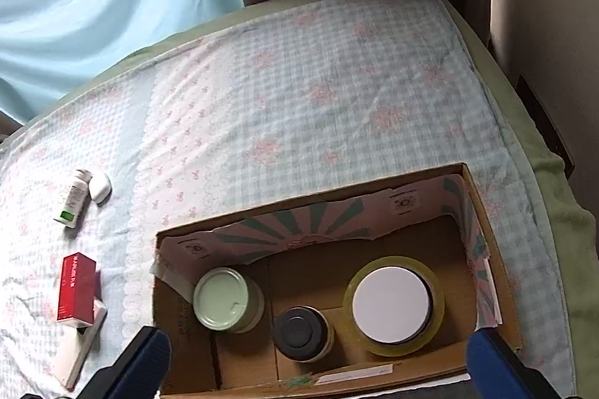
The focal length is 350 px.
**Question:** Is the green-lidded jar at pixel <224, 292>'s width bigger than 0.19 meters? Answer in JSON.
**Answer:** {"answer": false}

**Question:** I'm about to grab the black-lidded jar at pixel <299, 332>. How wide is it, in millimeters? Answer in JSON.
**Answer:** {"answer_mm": 55}

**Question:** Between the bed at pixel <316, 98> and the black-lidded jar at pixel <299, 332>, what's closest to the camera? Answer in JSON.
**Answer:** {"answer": "black-lidded jar"}

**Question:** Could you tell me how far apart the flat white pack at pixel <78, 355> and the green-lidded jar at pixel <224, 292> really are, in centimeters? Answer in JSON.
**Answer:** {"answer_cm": 29.3}

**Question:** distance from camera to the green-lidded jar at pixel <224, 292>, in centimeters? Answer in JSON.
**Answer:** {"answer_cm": 36.2}

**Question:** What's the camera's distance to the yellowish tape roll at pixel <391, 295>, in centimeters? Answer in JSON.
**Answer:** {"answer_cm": 30.5}

